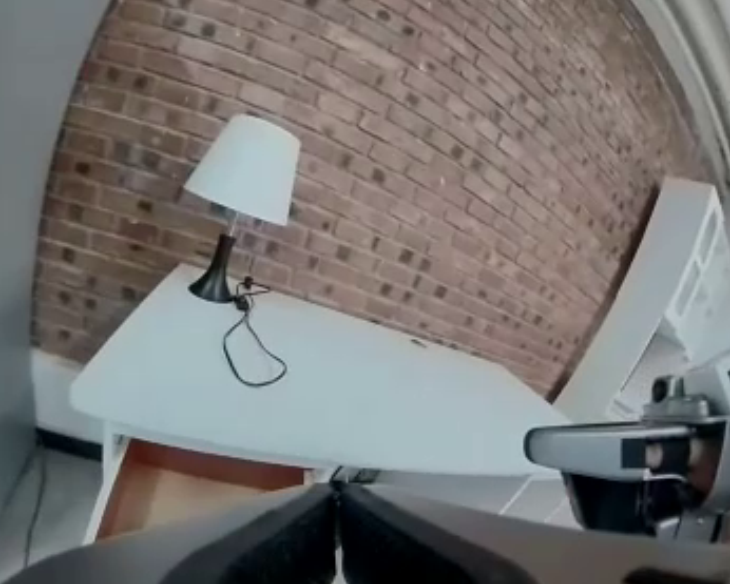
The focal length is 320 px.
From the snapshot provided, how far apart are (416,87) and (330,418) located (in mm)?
896

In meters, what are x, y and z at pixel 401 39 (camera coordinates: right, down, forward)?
(0.116, -0.710, 0.790)

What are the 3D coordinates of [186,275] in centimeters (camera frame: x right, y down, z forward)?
(-42.2, -4.8, 69.5)

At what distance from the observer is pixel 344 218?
895mm

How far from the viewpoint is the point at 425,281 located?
105.4 cm

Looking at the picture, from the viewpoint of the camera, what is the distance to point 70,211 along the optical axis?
62.3 centimetres

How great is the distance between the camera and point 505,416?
733 millimetres

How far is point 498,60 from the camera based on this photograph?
2.952 feet

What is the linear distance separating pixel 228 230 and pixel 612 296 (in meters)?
1.814

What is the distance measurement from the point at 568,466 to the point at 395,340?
0.771 metres

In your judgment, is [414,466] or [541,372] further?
[541,372]

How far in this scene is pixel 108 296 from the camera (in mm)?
717

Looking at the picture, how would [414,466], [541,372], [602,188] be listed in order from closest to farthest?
[414,466], [602,188], [541,372]

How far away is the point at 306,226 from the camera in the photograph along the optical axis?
86.5 cm

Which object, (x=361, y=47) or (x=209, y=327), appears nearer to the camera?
(x=209, y=327)

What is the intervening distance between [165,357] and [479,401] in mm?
697

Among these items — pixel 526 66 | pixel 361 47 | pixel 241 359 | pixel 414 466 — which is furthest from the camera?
pixel 526 66

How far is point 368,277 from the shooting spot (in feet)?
3.204

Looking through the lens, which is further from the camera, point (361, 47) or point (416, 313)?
point (416, 313)

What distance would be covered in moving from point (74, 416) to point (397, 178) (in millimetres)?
1249

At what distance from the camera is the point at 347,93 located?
31.21 inches

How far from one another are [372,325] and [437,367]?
0.795 feet

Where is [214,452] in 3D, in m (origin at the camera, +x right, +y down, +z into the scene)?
(-0.195, 0.208, 0.356)
